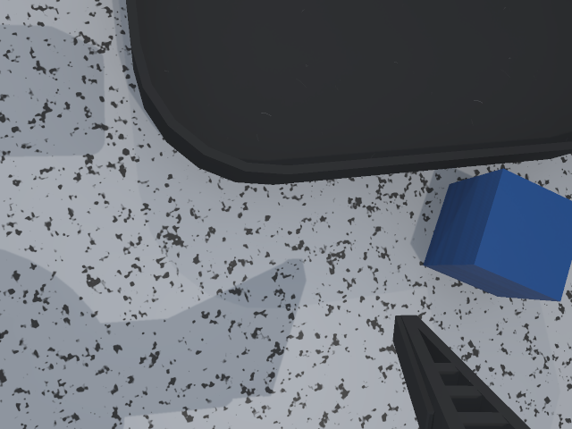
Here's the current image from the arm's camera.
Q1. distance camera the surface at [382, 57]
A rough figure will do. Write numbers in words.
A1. nineteen centimetres

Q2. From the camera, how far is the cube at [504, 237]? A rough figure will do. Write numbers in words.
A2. seventeen centimetres

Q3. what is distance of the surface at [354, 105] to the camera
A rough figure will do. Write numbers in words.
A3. nineteen centimetres

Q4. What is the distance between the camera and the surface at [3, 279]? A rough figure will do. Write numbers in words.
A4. sixteen centimetres

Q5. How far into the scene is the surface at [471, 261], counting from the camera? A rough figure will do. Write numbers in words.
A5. sixteen centimetres

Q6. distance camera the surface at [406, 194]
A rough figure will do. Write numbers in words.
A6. nineteen centimetres

